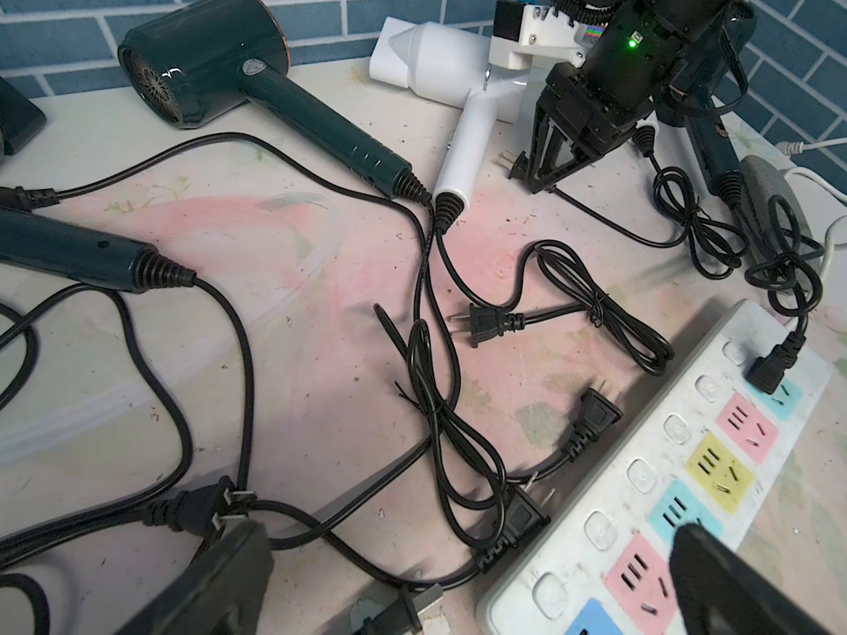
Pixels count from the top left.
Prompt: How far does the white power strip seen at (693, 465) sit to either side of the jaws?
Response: 13.3 cm to the right

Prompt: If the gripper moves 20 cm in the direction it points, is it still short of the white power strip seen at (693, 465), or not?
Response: No

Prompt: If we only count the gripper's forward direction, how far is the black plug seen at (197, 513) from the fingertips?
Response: 7.5 cm

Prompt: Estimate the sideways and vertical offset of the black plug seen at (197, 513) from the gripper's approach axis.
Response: 13.3 cm to the left; 9.8 cm down

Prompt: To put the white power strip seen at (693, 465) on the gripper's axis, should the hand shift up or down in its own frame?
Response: Down

